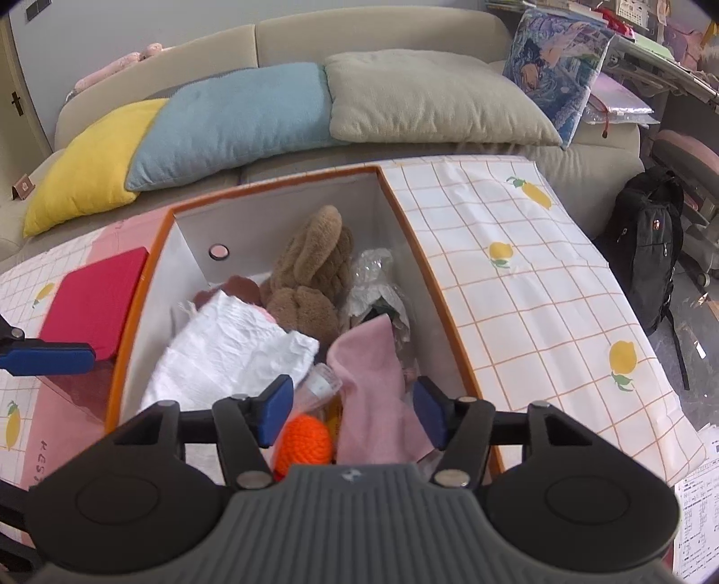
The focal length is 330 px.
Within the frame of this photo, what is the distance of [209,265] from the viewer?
1.141 ft

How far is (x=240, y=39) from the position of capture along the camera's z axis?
0.857 meters

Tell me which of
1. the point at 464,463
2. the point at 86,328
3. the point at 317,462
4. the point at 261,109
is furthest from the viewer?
the point at 261,109

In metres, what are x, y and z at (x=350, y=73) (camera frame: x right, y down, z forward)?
(-0.007, -0.442, 0.543)

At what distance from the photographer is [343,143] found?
54.9 centimetres

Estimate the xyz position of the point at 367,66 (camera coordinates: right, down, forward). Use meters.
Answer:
(0.027, -0.482, 0.565)

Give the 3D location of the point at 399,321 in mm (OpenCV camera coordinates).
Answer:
(35, 14, 256)

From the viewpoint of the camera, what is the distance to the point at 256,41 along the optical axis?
0.869 m

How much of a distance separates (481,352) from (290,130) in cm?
46.6

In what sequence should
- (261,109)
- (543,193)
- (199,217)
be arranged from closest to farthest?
(199,217)
(543,193)
(261,109)

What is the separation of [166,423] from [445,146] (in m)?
0.614

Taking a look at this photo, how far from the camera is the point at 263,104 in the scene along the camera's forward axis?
51.6 cm

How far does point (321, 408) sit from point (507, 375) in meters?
0.172

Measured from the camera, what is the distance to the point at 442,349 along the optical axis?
20.0 centimetres

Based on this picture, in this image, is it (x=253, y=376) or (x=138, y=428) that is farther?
(x=253, y=376)

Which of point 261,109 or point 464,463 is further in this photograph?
point 261,109

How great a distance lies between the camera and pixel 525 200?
436 millimetres

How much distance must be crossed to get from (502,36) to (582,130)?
0.699 meters

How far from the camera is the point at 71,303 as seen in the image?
21.7 centimetres

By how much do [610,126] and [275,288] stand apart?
84.5 cm

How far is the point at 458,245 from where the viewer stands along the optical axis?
0.378 meters

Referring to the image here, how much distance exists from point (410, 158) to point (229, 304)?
429mm
